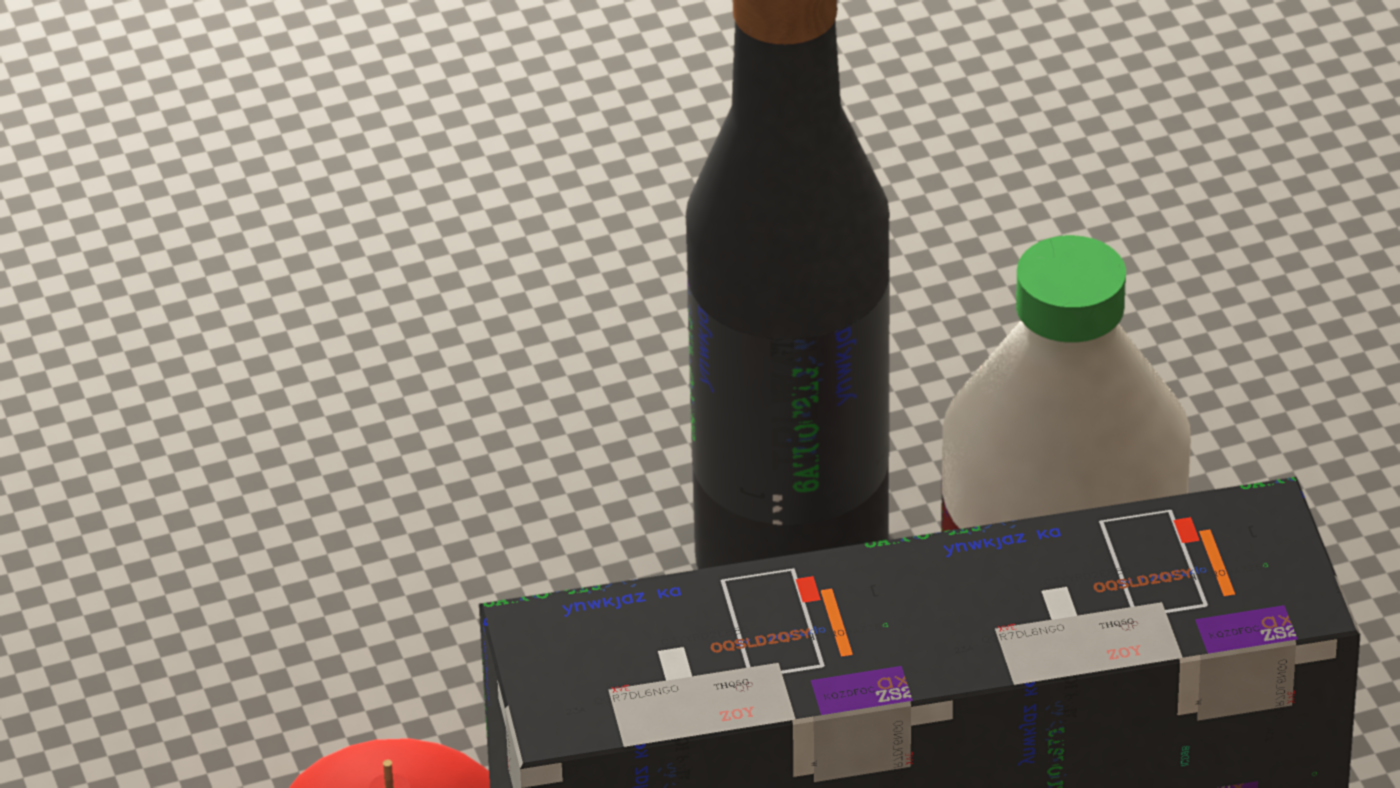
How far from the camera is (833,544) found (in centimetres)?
182.2

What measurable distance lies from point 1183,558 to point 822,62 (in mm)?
343

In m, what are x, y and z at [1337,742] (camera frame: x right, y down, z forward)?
(0.150, 0.082, 1.414)

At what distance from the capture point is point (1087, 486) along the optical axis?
5.465ft

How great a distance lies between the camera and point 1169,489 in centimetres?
167.9

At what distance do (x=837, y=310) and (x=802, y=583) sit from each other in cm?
35.9

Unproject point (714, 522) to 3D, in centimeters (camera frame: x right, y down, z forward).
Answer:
(0.4, 3.9, 182.7)

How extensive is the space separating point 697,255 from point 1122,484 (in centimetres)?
16.4

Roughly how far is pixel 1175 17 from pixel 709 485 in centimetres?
32.1

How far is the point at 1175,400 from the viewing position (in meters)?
1.693

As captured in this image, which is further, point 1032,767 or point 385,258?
point 385,258

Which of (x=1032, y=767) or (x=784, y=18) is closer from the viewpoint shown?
(x=1032, y=767)

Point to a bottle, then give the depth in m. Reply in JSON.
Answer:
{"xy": [787, 305], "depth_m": 1.752}

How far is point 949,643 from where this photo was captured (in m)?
1.391

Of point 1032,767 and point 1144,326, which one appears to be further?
point 1144,326

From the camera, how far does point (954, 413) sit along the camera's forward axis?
169.1 cm

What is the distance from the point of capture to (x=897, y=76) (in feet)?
6.660

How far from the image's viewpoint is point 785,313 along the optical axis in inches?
69.08
